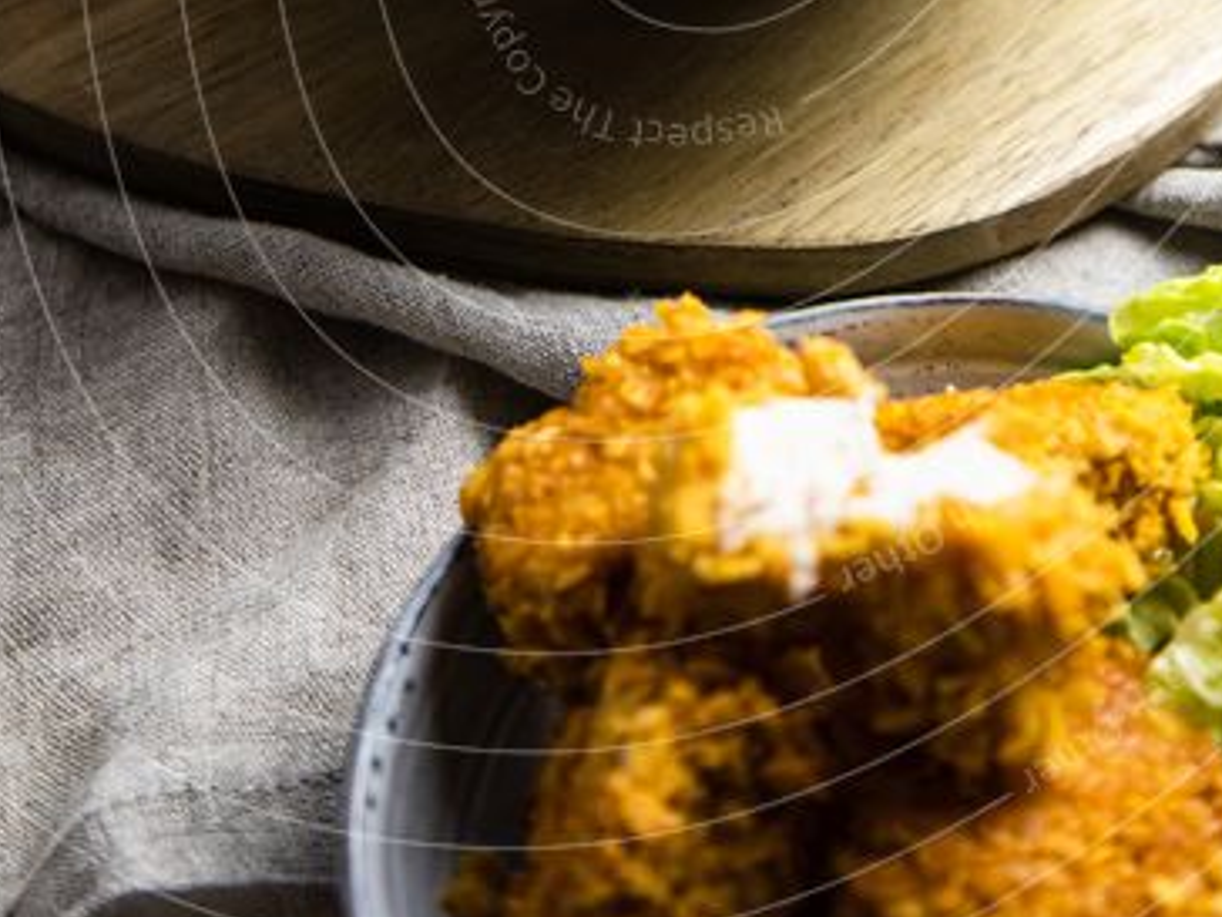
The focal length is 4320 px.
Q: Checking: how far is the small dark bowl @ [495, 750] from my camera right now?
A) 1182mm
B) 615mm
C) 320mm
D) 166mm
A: B) 615mm
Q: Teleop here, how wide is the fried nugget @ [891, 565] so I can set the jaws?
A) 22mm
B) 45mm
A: B) 45mm
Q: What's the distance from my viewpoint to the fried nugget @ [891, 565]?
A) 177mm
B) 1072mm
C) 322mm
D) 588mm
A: D) 588mm
